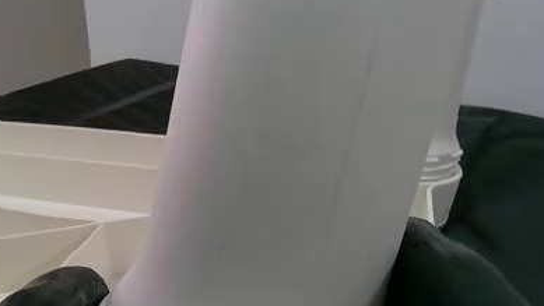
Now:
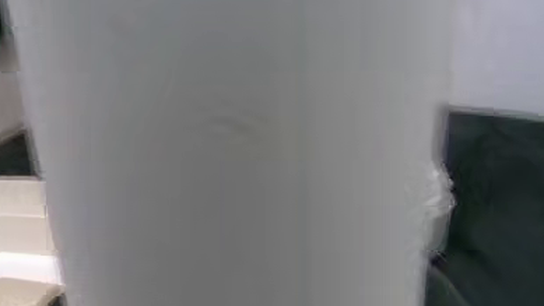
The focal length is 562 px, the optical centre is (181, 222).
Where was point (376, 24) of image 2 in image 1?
out of view
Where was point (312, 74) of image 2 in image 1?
out of view
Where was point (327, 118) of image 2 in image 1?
out of view
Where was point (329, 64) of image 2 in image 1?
out of view
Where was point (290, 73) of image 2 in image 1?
out of view
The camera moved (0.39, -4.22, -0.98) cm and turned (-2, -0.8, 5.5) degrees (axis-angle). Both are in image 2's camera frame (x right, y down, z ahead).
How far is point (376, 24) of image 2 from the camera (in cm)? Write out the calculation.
In image 1: out of view, so can't triangulate
Estimated depth ≈ 5.7 cm
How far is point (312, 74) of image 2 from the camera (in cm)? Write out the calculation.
In image 1: out of view, so can't triangulate
Estimated depth ≈ 5.6 cm
